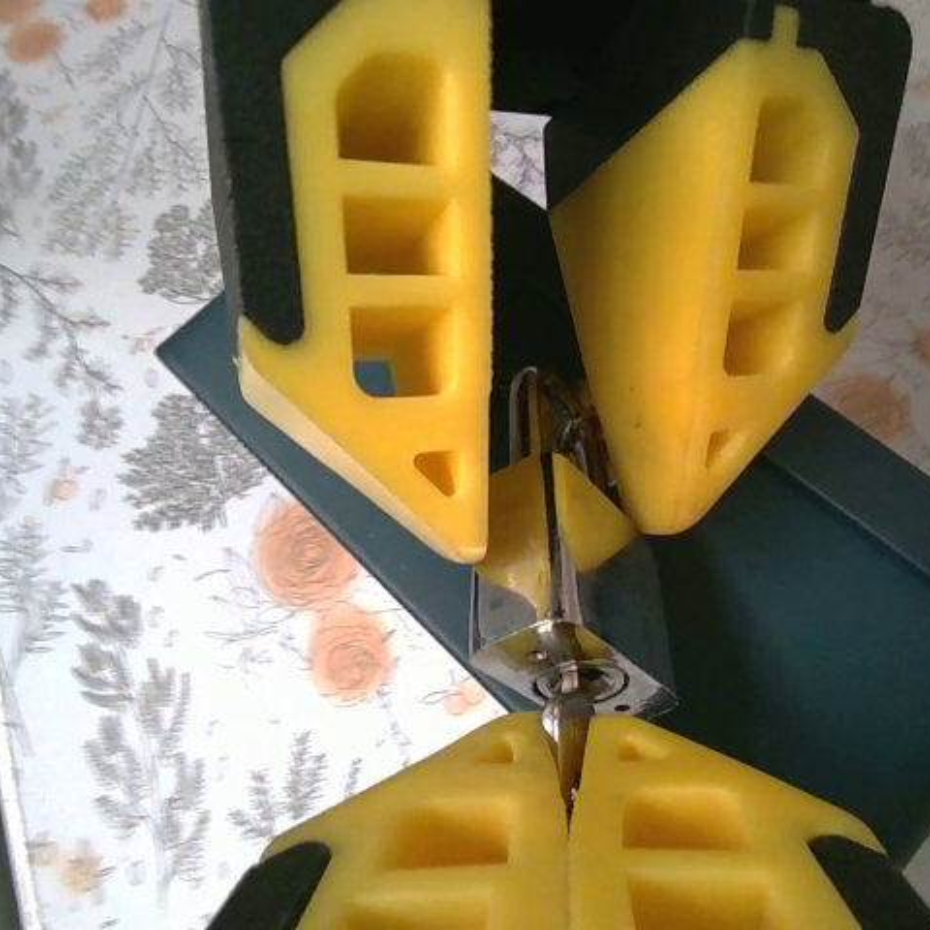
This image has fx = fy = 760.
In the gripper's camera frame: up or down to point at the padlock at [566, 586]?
The answer is up.
